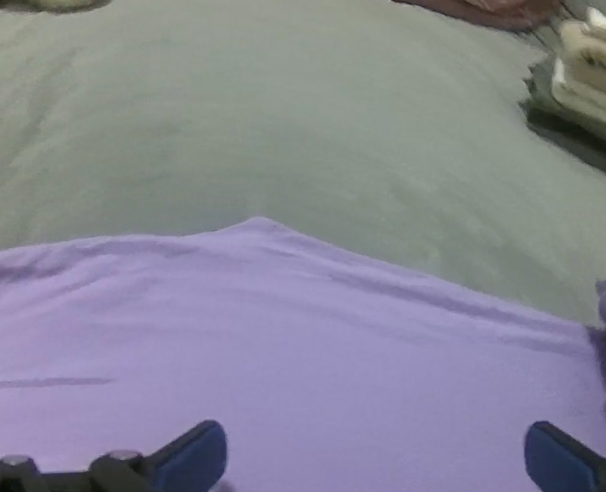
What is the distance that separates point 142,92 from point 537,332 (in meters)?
0.34

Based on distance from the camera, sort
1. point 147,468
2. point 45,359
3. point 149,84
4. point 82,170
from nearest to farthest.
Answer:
point 147,468 → point 45,359 → point 82,170 → point 149,84

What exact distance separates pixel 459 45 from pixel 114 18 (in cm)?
55.9

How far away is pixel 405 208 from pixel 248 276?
141 millimetres

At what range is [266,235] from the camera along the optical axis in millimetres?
271

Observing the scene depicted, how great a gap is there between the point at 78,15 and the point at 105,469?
0.55 m

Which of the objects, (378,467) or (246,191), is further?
(246,191)

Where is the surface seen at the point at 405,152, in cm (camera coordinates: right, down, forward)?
(8.2, -7.8, 40.4)

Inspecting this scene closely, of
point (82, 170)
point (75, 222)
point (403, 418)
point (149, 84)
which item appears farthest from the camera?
point (149, 84)

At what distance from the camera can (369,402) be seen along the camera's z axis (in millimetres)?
210

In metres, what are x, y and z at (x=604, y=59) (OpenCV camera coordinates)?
(0.336, -0.229, 0.477)

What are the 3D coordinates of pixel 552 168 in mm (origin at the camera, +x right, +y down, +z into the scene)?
(264, -90, 489)

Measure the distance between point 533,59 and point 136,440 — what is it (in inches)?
39.04

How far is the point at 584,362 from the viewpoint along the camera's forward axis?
0.864ft

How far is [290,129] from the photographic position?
38.5cm

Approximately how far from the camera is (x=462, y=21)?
0.97 meters

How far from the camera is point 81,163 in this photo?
29.0cm

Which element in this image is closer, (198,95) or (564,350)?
(564,350)

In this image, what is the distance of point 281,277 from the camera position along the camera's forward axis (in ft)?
0.82

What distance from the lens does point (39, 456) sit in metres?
0.15

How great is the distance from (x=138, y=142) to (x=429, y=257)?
0.20m

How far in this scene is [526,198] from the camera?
412 millimetres
